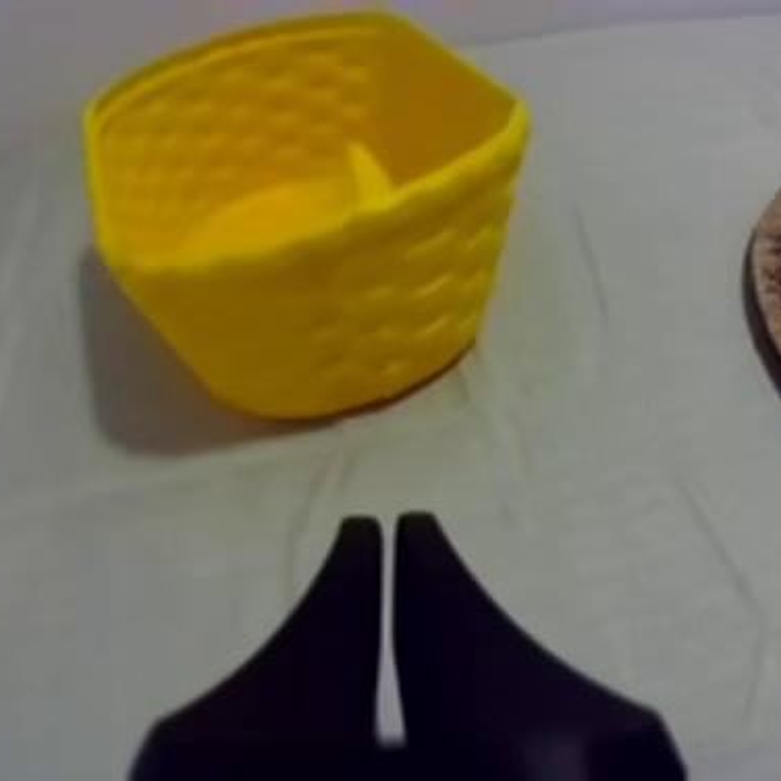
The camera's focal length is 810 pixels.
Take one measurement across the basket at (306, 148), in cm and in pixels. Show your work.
Real span: about 17.6 cm
Opposite edges: (97, 242), (512, 192)
Apparent span = sqrt((512 - 97)^2 + (242 - 192)^2) = 418 px
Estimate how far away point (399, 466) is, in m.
0.352
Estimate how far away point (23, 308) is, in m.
0.490
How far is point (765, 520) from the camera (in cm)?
29.9
